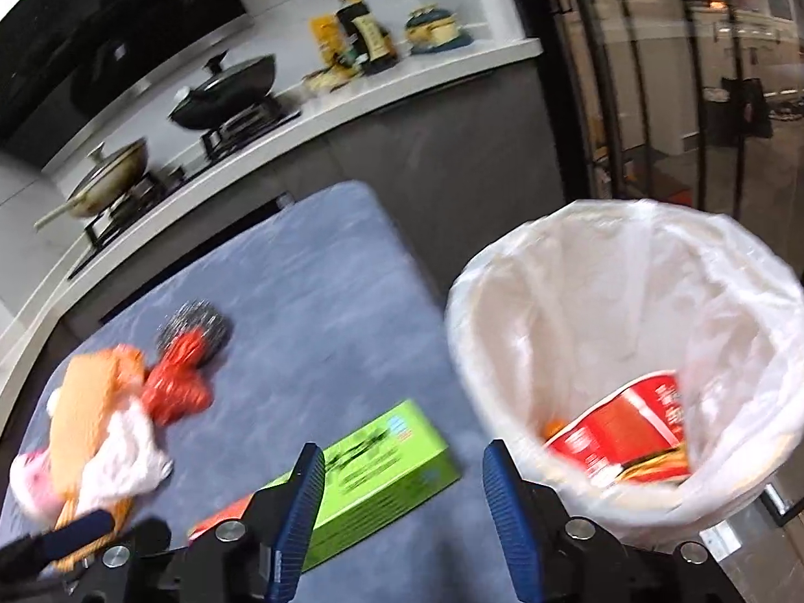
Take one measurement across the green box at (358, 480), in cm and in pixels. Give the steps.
Actual span ≈ 4.8 cm
Endpoints: (336, 443), (386, 525)
Apparent span = √((386 - 336)² + (525 - 443)²) = 96 px
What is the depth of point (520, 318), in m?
0.322
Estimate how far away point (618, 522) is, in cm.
15.6
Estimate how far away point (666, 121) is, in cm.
141.3
